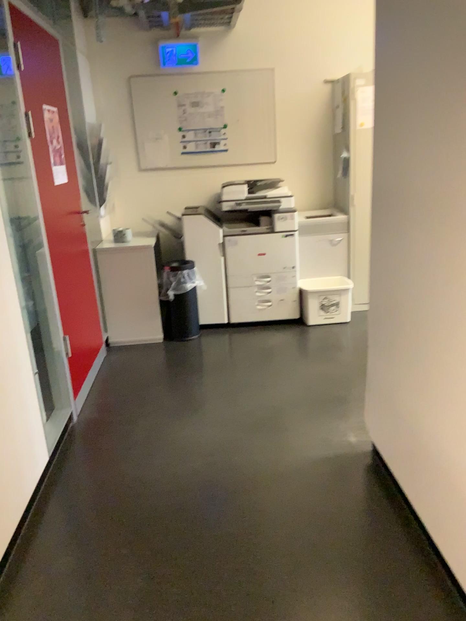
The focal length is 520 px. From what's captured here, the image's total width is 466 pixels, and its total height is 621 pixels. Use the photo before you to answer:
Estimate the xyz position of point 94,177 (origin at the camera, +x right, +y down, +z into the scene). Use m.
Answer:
(-1.07, -0.99, 4.03)

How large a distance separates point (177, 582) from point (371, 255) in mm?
1372

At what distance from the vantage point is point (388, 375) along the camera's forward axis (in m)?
2.07

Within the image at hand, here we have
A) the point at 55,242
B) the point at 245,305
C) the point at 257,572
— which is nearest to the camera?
the point at 257,572

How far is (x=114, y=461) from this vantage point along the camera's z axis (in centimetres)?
247

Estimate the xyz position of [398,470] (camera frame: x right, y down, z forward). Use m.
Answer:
(0.66, 0.66, 2.05)

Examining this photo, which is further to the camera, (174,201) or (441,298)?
(174,201)

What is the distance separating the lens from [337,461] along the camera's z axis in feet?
7.75

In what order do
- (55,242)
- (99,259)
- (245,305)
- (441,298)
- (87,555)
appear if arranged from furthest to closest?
(245,305) → (99,259) → (55,242) → (87,555) → (441,298)

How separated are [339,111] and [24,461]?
12.3ft

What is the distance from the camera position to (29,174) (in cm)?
246

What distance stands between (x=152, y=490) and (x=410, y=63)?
6.28 ft

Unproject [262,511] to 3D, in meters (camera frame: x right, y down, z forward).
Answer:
(0.12, 0.83, 2.07)

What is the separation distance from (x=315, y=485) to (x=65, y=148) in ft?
7.48

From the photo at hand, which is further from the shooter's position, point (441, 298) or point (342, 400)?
point (342, 400)

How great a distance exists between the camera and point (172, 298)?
3.91 m

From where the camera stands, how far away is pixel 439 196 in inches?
59.4

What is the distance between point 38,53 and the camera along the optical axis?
2.82 m

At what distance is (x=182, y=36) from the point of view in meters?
4.25

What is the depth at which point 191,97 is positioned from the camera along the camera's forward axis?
14.3 ft

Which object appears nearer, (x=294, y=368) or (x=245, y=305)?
(x=294, y=368)

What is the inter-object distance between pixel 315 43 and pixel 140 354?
2942 millimetres

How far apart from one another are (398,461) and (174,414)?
1295 mm
